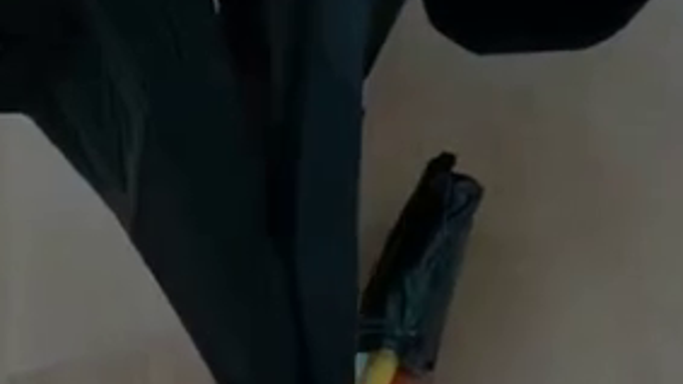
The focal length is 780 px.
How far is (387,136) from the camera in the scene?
7.68 inches

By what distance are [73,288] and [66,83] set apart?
78 mm

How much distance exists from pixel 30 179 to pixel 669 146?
154mm

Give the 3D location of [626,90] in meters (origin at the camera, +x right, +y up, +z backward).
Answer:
(0.061, 0.021, -0.191)

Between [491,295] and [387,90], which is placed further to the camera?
[387,90]

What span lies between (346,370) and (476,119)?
0.103 metres

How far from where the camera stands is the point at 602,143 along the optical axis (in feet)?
0.605

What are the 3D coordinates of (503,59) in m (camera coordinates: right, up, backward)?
(0.037, 0.031, -0.201)

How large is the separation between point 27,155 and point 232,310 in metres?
0.137

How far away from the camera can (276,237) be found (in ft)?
0.333

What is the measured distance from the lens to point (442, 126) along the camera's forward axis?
7.62 inches

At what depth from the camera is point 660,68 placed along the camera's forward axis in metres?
0.192

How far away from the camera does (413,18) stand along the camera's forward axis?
0.211 m

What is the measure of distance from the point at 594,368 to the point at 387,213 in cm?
5.4

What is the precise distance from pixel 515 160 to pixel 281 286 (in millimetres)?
99

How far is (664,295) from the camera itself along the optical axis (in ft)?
0.540

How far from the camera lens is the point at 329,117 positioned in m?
0.108

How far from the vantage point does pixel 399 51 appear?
20.7cm

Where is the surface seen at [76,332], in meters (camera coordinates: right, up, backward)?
(-0.064, -0.033, -0.179)
